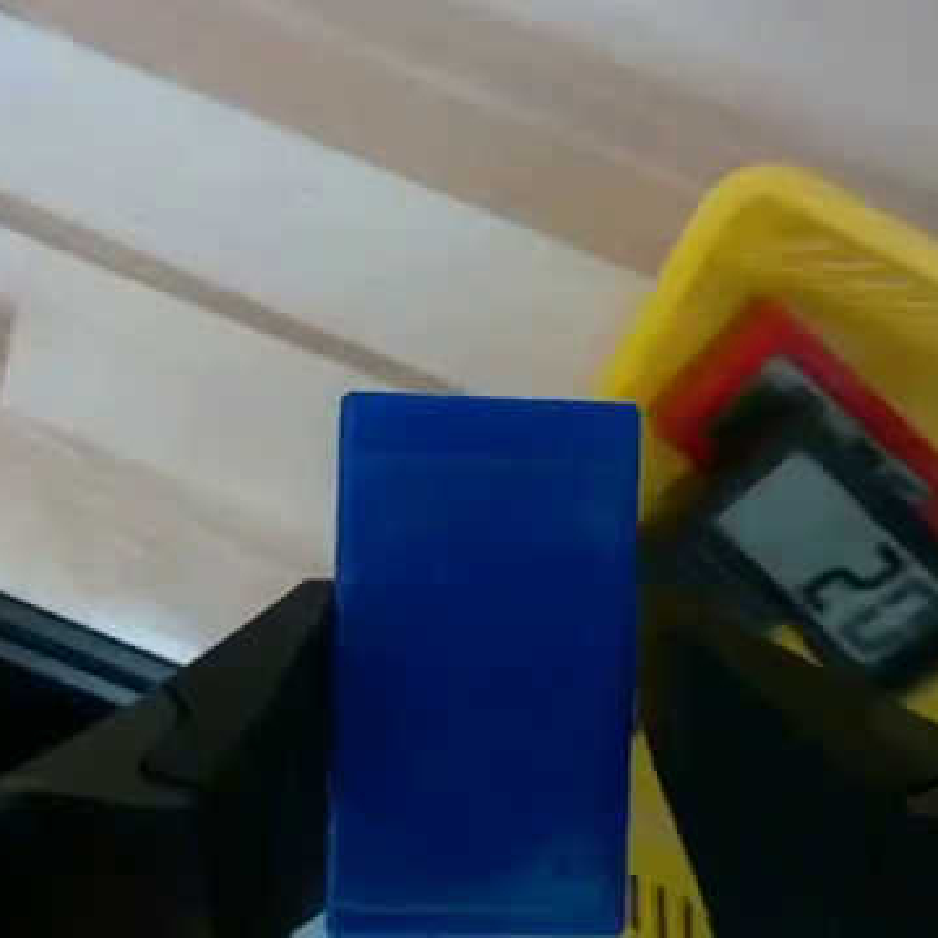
Give me the fingertip distance to the flat blue rectangular block. 1.7 cm
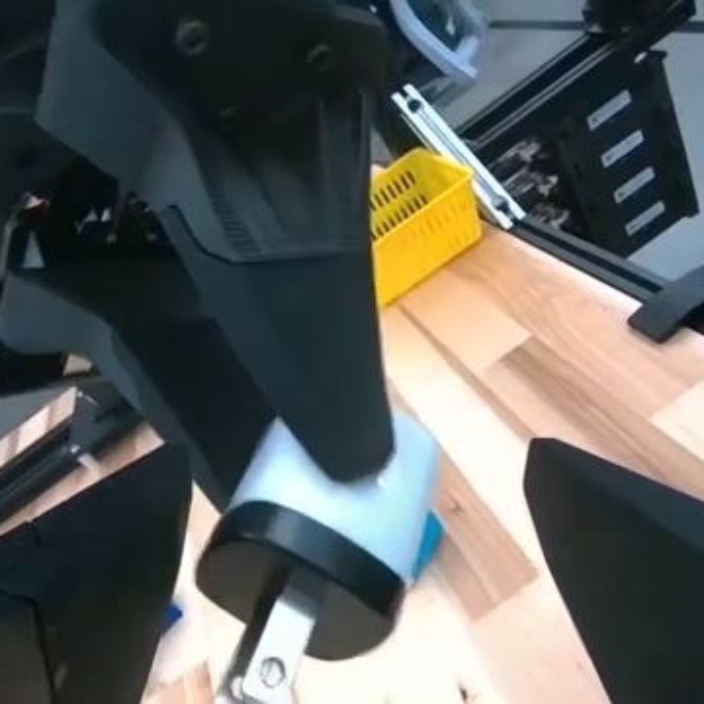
Give me the fingertip distance to the metal prong at (264, 656). 3.7 cm
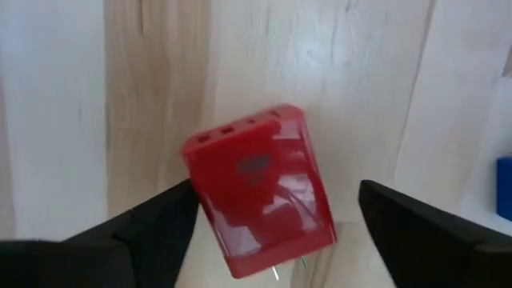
Give me the fingertip distance to the red block at (260, 192). 2.0 cm
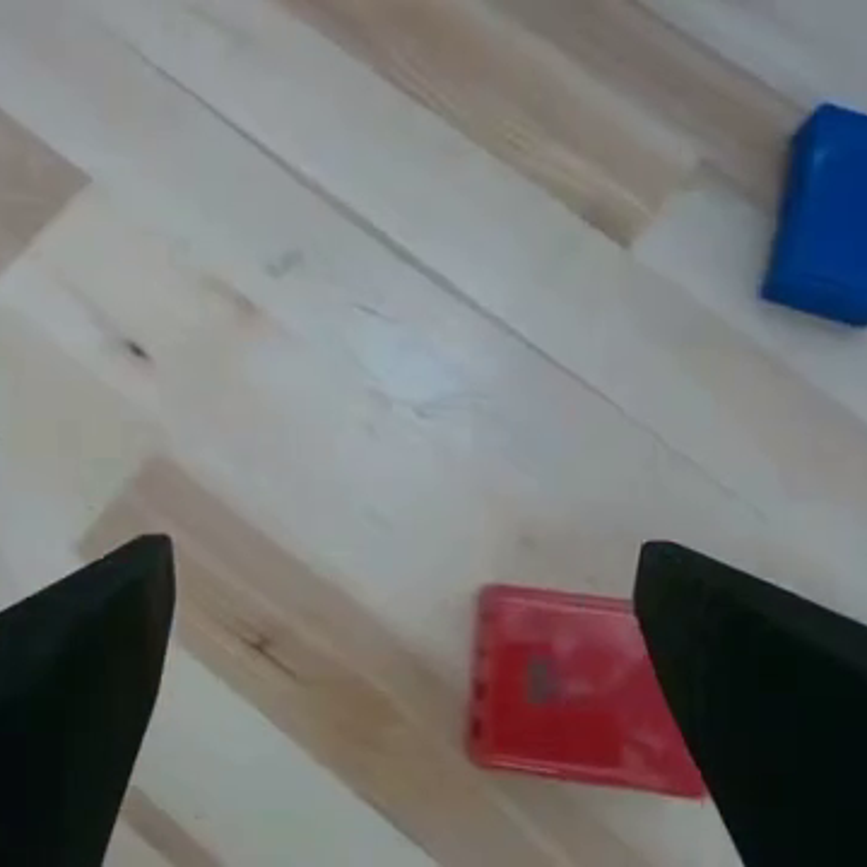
Give me the fingertip distance to the red block. 10.5 cm
